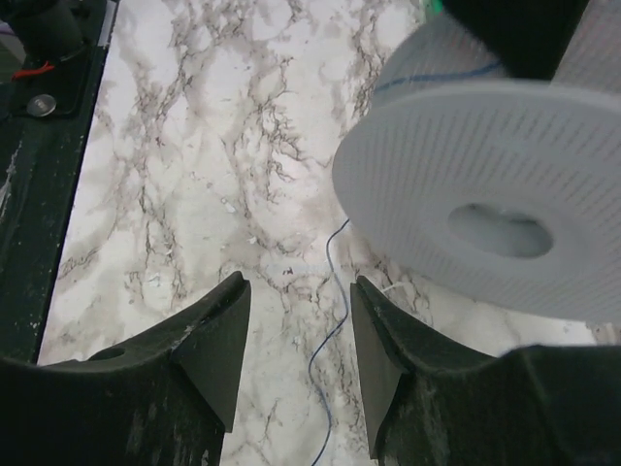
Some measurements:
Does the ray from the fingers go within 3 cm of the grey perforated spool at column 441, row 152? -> no
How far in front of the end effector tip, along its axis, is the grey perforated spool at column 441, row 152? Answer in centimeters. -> 5.8 cm
